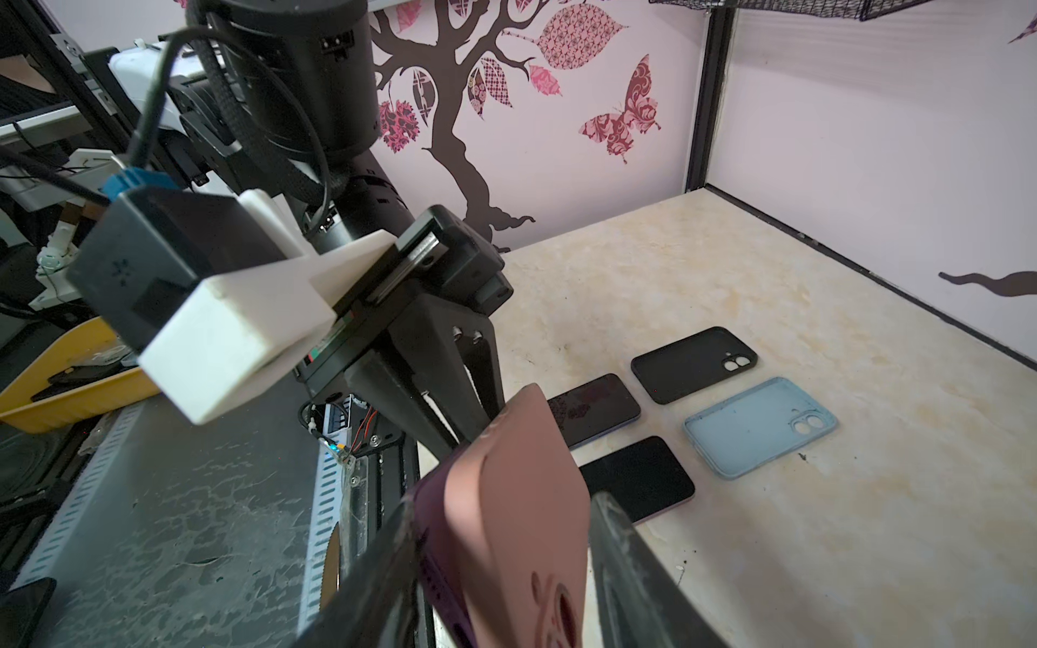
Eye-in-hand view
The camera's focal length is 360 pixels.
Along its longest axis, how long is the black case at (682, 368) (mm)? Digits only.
155
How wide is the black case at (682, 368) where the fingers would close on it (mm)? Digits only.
71
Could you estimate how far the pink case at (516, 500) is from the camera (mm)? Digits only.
109
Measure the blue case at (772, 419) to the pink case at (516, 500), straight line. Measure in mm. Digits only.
441
